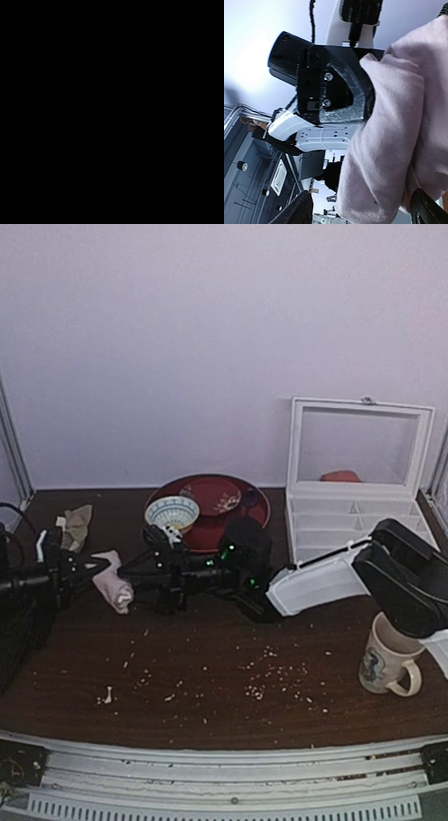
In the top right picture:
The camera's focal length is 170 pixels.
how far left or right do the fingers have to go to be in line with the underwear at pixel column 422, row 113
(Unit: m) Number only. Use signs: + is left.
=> -0.028
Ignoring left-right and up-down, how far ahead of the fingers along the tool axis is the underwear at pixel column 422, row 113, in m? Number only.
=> 0.006
